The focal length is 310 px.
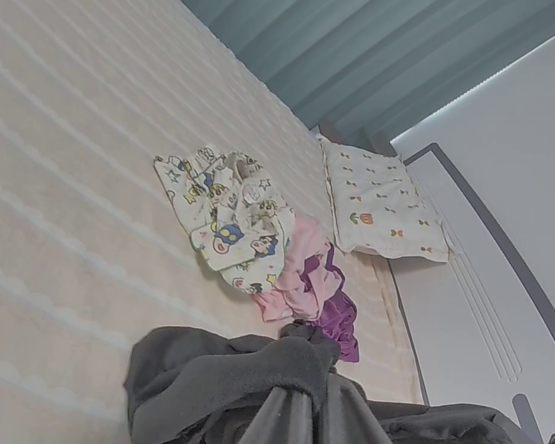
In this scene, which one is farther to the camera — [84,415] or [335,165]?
[335,165]

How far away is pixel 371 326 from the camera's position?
31.78 inches

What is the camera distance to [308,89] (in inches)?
63.03

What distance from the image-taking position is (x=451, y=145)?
1.342 metres

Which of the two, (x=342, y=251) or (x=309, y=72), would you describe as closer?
(x=342, y=251)

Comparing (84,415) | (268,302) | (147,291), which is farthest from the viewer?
(268,302)

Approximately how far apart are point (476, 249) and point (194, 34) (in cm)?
121.4

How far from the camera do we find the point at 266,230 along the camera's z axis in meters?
0.499

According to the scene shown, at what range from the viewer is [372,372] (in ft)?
2.212

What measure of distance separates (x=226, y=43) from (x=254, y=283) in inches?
56.06

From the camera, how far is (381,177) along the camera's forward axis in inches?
49.59

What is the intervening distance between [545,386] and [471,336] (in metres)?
0.257

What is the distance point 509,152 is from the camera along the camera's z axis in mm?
1062

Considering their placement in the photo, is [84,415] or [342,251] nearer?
[84,415]

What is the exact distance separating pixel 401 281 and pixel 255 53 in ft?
4.231

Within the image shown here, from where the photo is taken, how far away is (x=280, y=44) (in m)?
1.449

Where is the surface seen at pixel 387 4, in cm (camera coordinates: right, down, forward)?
(51.6, -107.2, 127.1)

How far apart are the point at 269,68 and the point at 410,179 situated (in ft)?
3.006

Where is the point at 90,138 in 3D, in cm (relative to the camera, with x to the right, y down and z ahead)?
(-27.7, -12.1, 42.0)

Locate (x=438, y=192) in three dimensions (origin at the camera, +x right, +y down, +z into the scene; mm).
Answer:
(678, -126, 1204)

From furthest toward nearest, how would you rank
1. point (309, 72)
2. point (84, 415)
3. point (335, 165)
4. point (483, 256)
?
point (309, 72) > point (335, 165) > point (483, 256) > point (84, 415)

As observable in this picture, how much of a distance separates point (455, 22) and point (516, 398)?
66.05 inches

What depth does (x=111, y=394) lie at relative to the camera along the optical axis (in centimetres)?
27.2
